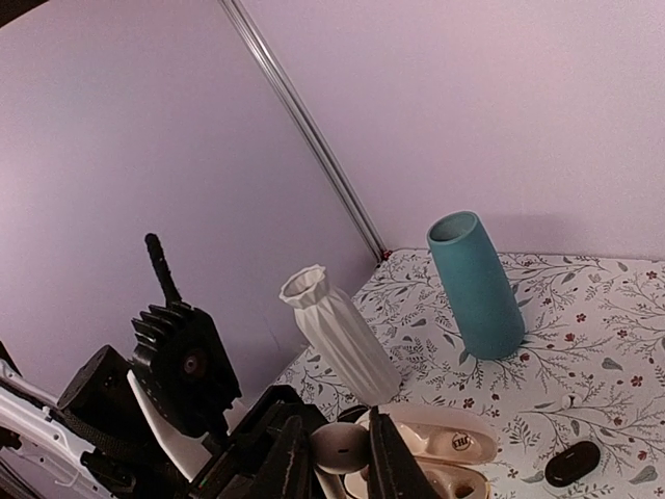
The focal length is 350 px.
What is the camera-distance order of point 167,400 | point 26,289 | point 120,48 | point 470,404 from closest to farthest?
point 167,400, point 470,404, point 26,289, point 120,48

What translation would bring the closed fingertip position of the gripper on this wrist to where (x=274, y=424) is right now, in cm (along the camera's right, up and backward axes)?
(-2.9, -3.2, -6.0)

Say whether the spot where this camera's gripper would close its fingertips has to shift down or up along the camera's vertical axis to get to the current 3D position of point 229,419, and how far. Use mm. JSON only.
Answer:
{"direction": "down", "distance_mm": 36}

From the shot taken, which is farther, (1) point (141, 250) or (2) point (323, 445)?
(1) point (141, 250)

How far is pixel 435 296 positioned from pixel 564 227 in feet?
0.914

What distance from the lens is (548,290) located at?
51.4 centimetres

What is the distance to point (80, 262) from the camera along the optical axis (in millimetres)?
530

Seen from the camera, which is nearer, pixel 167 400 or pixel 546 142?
pixel 167 400

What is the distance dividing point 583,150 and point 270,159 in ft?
2.018

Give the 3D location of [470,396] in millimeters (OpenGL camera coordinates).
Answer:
(193, -210, -446)

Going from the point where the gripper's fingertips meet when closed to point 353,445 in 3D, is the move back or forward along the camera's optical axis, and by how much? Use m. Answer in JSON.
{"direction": "back", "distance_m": 0.018}

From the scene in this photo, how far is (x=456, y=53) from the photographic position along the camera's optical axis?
46.8 centimetres

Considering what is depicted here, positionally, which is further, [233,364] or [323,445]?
[233,364]

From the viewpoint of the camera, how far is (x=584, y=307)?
17.39 inches

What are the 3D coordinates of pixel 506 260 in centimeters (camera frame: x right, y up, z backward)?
(33.5, -2.5, -63.2)

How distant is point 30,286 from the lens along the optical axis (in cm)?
47.0

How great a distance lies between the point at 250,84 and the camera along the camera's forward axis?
0.724 metres

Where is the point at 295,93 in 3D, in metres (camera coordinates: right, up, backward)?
(-0.088, 0.357, -0.765)

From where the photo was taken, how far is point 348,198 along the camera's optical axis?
34.34 inches

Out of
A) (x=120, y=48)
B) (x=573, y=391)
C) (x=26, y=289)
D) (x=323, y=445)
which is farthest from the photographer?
(x=120, y=48)

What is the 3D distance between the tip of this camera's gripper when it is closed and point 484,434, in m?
0.050

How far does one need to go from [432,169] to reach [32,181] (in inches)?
29.76

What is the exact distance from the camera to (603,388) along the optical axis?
13.00 inches

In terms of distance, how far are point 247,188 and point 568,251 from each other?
2.124 feet

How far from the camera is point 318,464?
6.8 centimetres

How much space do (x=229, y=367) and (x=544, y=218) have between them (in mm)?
587

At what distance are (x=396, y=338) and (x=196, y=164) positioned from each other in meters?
0.513
